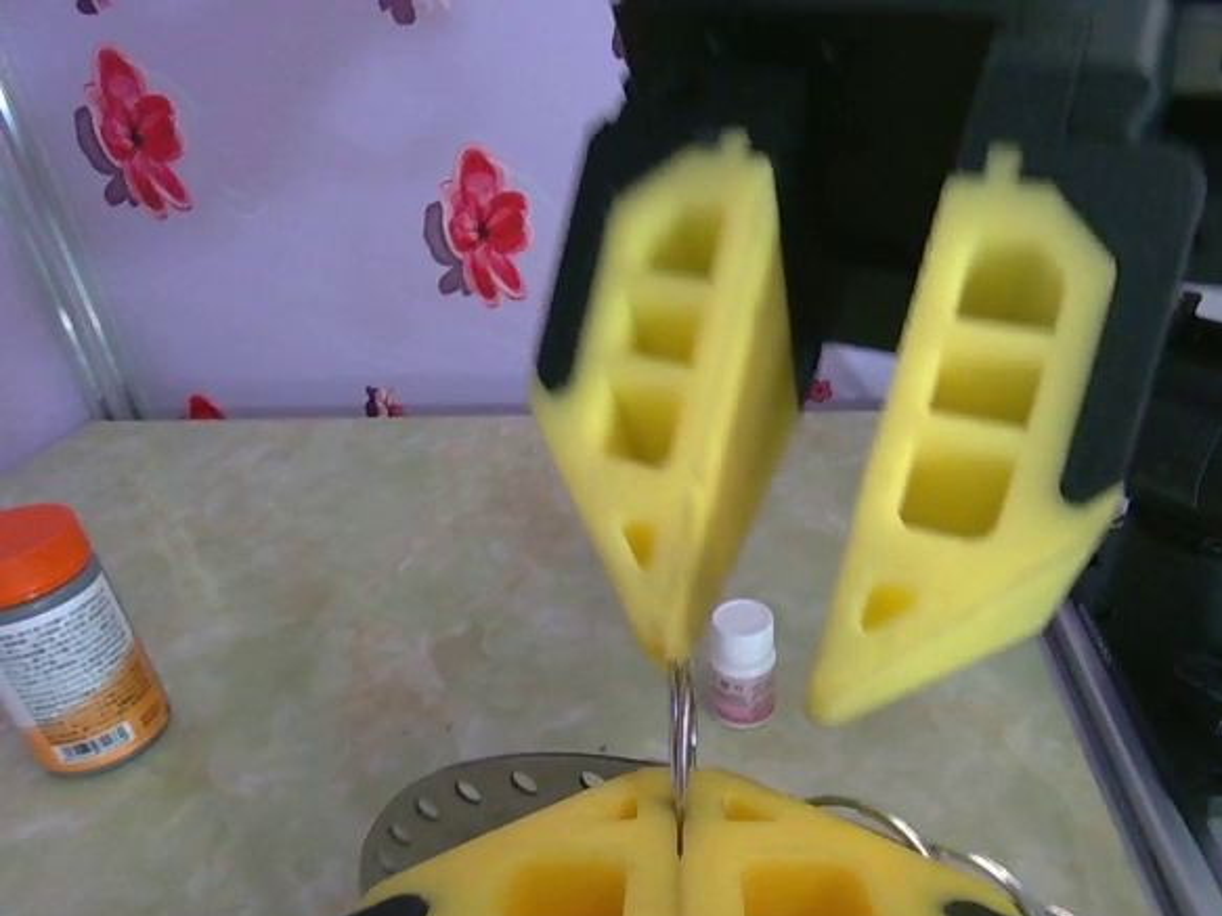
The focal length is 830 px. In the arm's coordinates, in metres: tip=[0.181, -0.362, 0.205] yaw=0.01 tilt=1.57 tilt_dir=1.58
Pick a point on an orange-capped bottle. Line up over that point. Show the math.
Orange-capped bottle: pixel (80, 690)
Going straight down, the gripper lands: below the picture
Gap right in the picture ≈ -0.257 m
Gap up in the picture ≈ 0.182 m
Picture right, in the arm's axes = (cos(yaw), sin(yaw)) = (cos(0.01), sin(0.01)) = (1.000, 0.010)
Picture up, in the arm's axes = (-sin(yaw), cos(yaw)) = (-0.010, 1.000)
Move = gap right · picture right + gap up · picture up = -0.257 · (1.000, 0.010) + 0.182 · (-0.010, 1.000) = (-0.259, 0.179) m
Goal = tip + move = (0.181, -0.362) + (-0.259, 0.179) = (-0.078, -0.183) m
Length of the move = √((-0.259)² + 0.179²) = 0.315 m
Lined up to begin with (within 0.02 m)? 0.315 ≥ 0.02, so no
